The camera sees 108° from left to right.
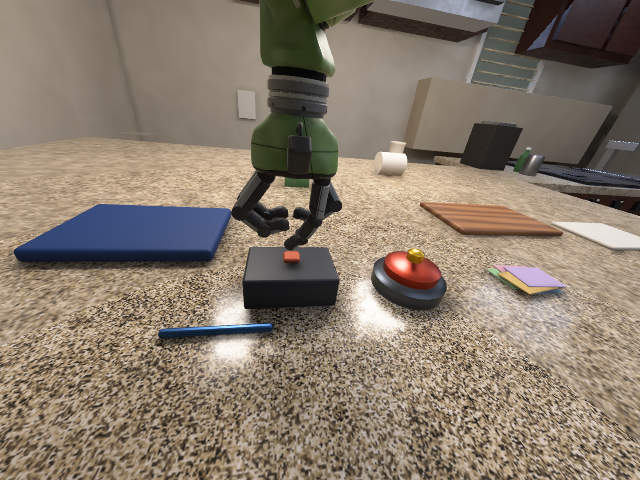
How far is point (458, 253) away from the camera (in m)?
0.529

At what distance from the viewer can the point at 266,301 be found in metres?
0.317

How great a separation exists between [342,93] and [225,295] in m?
2.790

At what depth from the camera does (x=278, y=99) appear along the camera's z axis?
0.211m

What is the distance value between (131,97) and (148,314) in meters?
2.956

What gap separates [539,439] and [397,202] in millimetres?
683

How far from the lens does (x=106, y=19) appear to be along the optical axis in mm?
1952

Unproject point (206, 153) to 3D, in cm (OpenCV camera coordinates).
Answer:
(-60.0, -45.7, 123.2)

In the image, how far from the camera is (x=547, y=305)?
0.396m

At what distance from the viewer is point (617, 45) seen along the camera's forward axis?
7.507 ft

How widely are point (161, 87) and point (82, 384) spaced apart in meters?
2.931

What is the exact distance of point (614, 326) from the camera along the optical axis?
1.204 ft

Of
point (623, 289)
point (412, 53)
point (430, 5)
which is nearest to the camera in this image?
point (623, 289)

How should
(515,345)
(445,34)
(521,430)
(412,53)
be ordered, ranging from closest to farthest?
1. (521,430)
2. (515,345)
3. (445,34)
4. (412,53)

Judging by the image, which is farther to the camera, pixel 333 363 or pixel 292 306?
pixel 292 306

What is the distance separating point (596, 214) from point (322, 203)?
131.5 cm

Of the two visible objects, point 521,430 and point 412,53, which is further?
point 412,53

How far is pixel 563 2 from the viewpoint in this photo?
2088 millimetres

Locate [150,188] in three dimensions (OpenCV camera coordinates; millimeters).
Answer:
(-505, -153, 694)

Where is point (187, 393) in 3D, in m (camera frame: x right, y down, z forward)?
(-0.127, 0.147, 0.223)

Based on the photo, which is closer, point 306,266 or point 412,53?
point 306,266

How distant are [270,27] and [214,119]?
2.749 meters

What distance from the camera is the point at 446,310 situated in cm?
36.0
